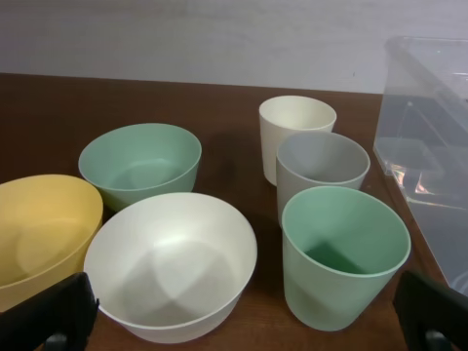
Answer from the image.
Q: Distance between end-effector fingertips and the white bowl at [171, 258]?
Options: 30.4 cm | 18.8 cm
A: 18.8 cm
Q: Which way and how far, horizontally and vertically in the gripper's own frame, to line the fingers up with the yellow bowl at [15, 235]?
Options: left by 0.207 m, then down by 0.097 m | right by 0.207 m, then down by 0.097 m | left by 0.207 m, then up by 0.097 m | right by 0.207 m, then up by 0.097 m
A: left by 0.207 m, then down by 0.097 m
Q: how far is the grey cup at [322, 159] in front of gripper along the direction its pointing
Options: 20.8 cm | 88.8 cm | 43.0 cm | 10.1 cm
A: 20.8 cm
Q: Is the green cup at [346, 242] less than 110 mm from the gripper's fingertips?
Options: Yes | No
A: No
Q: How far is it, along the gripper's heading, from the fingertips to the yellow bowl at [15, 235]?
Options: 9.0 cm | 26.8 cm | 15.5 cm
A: 15.5 cm
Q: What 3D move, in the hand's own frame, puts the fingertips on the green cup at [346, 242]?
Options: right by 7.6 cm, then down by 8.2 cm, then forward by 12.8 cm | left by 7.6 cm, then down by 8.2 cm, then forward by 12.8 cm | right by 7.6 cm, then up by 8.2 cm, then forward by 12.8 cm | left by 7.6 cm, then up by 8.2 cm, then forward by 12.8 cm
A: right by 7.6 cm, then down by 8.2 cm, then forward by 12.8 cm
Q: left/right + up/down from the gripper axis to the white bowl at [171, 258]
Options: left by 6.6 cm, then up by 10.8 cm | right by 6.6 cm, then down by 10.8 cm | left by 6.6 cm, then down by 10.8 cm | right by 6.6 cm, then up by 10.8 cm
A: left by 6.6 cm, then down by 10.8 cm
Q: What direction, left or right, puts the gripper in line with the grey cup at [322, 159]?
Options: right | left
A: right
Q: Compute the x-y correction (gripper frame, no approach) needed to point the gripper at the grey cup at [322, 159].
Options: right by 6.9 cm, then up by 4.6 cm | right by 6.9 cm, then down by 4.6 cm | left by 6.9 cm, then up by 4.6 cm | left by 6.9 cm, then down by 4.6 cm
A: right by 6.9 cm, then down by 4.6 cm
